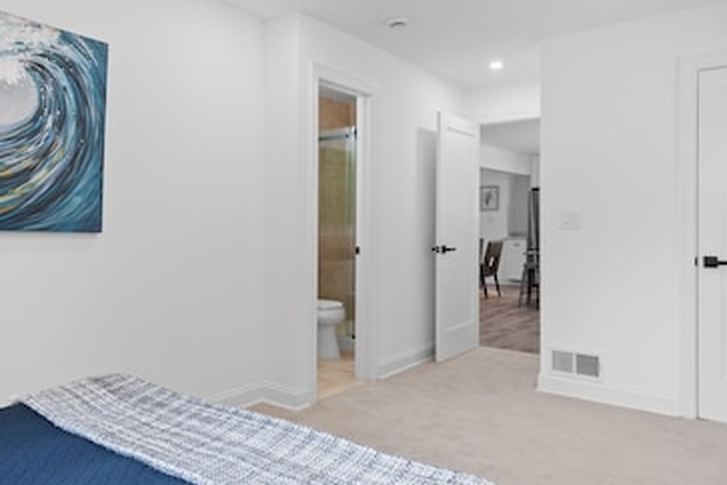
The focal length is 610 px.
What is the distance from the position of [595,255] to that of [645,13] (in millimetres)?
1516

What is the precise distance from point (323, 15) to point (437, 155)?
5.38 feet

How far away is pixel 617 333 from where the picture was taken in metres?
4.08

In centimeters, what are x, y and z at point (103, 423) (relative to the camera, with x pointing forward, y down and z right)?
(169, 52, -75)

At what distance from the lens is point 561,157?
425 centimetres

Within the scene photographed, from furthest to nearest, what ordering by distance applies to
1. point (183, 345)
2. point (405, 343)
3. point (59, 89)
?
point (405, 343), point (183, 345), point (59, 89)

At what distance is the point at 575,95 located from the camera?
165 inches

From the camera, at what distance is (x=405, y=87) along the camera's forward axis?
15.8 feet

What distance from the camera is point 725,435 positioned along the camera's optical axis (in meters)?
3.55

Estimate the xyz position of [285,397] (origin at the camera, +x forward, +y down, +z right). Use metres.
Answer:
(3.70, 0.95, -0.49)

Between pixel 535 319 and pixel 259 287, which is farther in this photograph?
pixel 535 319

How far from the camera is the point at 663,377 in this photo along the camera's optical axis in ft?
12.9

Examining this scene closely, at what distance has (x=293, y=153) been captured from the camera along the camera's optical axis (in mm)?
3648

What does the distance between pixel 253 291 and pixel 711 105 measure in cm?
293

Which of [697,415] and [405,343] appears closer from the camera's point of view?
[697,415]

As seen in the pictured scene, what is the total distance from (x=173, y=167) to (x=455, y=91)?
126 inches

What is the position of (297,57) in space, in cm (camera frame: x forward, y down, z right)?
(367, -113, -41)

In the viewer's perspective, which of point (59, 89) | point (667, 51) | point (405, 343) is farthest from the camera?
point (405, 343)

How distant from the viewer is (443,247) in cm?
500

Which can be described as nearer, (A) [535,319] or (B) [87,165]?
(B) [87,165]

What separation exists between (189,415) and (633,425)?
9.25 ft

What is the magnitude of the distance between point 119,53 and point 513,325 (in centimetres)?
539

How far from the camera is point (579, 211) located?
420 cm
